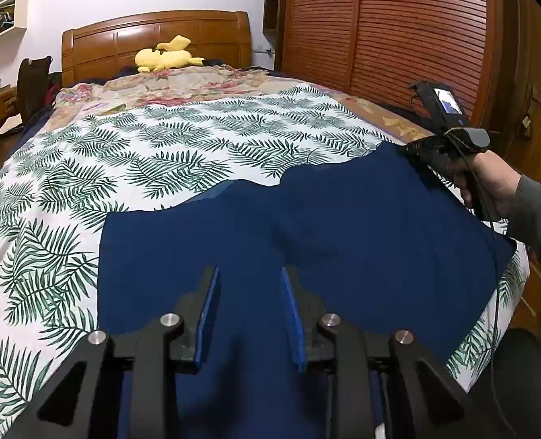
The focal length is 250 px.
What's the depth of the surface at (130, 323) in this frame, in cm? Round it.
Its depth is about 17 centimeters.
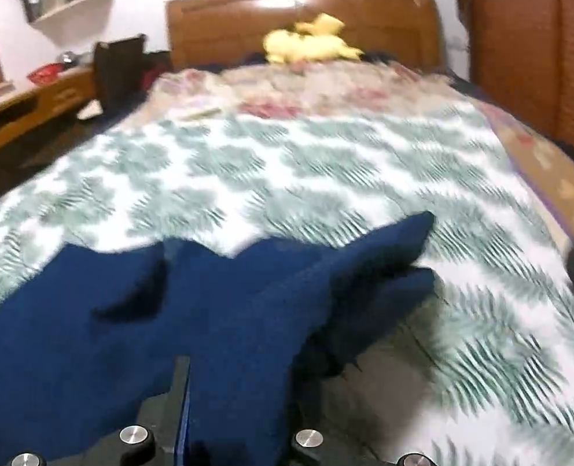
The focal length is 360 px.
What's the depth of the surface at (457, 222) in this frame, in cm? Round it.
Its depth is about 45 centimeters.
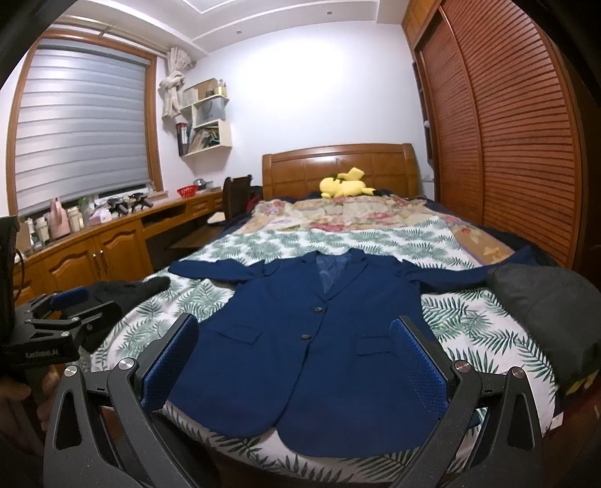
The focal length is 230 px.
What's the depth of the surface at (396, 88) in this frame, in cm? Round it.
Its depth is about 168 centimeters.
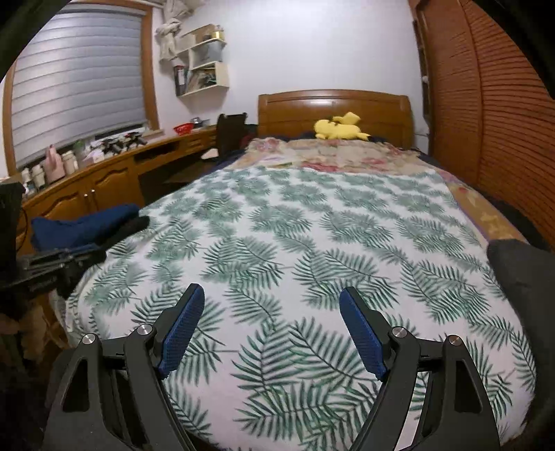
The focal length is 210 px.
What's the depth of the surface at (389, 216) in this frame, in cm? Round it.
Its depth is about 54 centimeters.
